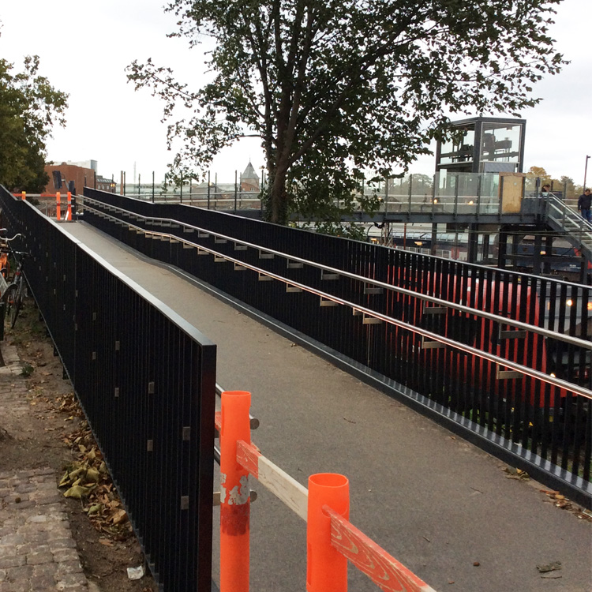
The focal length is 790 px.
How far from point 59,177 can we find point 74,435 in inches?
2049

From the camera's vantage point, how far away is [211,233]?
504 inches

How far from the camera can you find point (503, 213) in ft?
125

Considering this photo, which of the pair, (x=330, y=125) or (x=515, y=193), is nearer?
(x=330, y=125)

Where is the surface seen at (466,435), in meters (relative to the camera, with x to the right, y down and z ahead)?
(1.34, 1.09, 6.17)

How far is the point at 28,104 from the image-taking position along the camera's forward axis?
61.2 meters

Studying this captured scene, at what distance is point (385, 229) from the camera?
43312 millimetres

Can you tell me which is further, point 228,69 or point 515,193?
point 515,193

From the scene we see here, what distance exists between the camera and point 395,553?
424 cm

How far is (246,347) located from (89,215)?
1907 centimetres

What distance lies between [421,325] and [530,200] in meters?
33.0

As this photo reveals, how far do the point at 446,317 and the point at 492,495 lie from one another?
2272 mm

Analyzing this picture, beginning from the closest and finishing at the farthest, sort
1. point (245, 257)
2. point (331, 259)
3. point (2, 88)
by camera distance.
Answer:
point (331, 259)
point (245, 257)
point (2, 88)

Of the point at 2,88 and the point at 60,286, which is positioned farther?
the point at 2,88

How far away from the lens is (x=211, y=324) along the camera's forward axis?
1043cm

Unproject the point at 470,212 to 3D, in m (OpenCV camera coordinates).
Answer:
(8.42, -4.01, 37.88)

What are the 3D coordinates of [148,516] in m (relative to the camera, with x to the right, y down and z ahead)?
(-0.79, 1.19, 4.25)

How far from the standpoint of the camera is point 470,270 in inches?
274

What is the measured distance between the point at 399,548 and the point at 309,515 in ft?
7.18

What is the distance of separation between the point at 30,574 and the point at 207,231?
9043 mm

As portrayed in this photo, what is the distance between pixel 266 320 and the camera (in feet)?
34.5

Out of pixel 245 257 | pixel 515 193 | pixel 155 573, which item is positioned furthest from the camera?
pixel 515 193

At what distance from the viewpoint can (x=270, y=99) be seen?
16969 millimetres
